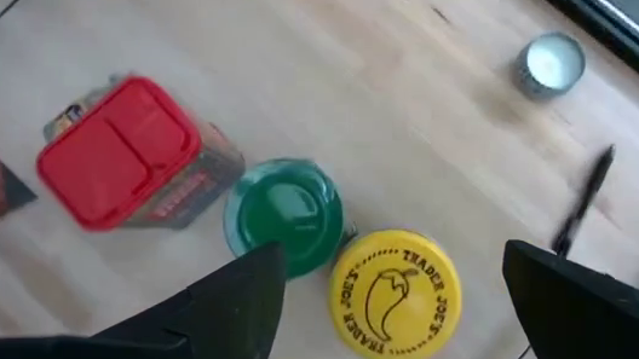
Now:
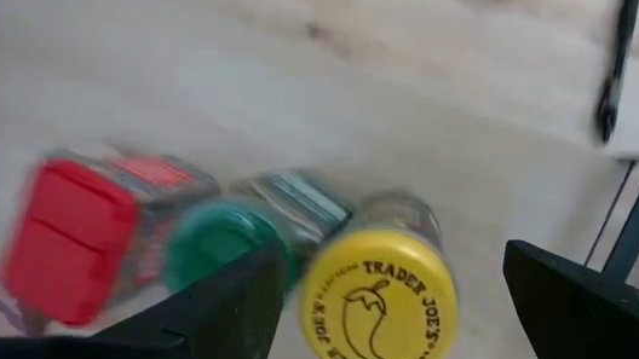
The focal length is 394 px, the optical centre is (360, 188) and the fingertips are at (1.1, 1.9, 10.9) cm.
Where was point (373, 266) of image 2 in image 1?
[410, 256]
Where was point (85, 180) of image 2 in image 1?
[168, 107]
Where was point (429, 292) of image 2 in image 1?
[444, 292]
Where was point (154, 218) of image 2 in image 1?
[201, 163]
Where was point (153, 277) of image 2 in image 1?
[161, 217]
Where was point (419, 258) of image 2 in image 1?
[445, 262]
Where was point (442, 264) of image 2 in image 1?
[458, 276]
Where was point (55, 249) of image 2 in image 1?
[109, 151]
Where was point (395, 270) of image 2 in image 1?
[426, 264]
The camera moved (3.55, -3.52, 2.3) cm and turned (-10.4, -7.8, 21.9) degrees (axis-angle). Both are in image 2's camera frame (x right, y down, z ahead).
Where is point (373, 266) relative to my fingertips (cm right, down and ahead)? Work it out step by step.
In image 1: (410, 256)
Lens distortion: small
With the camera's turn undone = (410, 256) rotated by (10.4, 7.8, -21.9) degrees = (473, 152)
Parallax in y = 152 - 266 = -114 px
Pixels from centre = 152 - 188 = -36 px
Depth = (focal length · move down - pixels from centre · move ahead) / parallax = (394 · (-3.52) - (-36) · 2.3) / (-114) = (-1386.88 - (-82.8)) / (-114) = -1304.08 / (-114) = 11.4 cm
Right of the camera = (x - centre x) · depth / focal length = (373 - 360) · 11.4 / 394 = 0.4 cm
Down from the camera = (y - centre y) · depth / focal length = (266 - 188) · 11.4 / 394 = 2.3 cm
Offset = (right, down, depth) - fingertips = (0.4, 2.3, 11.4) - (1.1, 1.9, 10.9) = (-0.7, 0.4, 0.5) cm
Between the fingers? yes
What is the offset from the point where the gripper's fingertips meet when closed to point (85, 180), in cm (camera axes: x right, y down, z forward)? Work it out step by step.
In image 1: (168, 107)
Lens distortion: small
With the camera's turn undone = (168, 107) rotated by (10.4, 7.8, -21.9) degrees = (195, 106)
Parallax in x = 195 - 85 = 110 px
Pixels from centre = 195 - 360 = -165 px
Depth = (focal length · move right - pixels from centre · move ahead) / parallax = (394 · 3.55 - (-165) · 2.3) / 110 = (1398.7 - (-379.5)) / 110 = 1778.2 / 110 = 16.2 cm
Right of the camera ≈ -11.5 cm
Down from the camera ≈ -0.3 cm
Offset = (right, down, depth) - fingertips = (-11.5, -0.3, 16.2) - (1.1, 1.9, 10.9) = (-12.6, -2.2, 5.3) cm
Between the fingers? no
